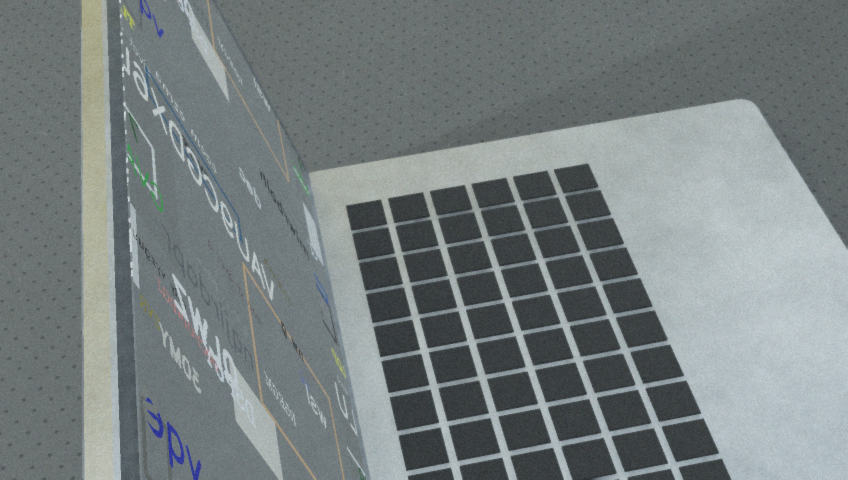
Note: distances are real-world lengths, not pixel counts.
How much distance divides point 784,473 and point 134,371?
27.4 cm

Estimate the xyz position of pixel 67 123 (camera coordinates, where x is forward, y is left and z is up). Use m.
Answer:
(0.669, 0.179, 0.058)

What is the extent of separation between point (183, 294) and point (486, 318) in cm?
21.8

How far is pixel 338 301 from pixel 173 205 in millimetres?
196

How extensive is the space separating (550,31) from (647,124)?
0.106 m

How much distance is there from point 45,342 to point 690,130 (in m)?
0.302

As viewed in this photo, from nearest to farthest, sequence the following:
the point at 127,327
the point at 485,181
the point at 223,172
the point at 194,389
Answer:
the point at 127,327 < the point at 194,389 < the point at 223,172 < the point at 485,181

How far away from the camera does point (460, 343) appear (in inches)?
20.72

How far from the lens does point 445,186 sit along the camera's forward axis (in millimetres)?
597

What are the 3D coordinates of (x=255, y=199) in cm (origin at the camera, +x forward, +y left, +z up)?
(46.7, 5.9, 1.4)

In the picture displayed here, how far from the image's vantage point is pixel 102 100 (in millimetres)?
337

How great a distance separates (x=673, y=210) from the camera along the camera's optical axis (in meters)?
0.576

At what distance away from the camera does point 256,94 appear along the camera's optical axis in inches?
21.68

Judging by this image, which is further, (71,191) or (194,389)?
(71,191)

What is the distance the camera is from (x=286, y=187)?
536 mm

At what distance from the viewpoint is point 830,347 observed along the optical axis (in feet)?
1.682

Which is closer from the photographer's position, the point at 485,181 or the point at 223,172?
the point at 223,172

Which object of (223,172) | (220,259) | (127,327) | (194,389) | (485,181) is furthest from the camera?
(485,181)

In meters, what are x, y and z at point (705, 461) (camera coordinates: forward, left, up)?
(0.477, -0.101, -0.079)

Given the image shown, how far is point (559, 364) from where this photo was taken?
51.5 centimetres

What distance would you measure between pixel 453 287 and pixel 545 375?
61 millimetres

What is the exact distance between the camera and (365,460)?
484mm

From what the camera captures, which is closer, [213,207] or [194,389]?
[194,389]
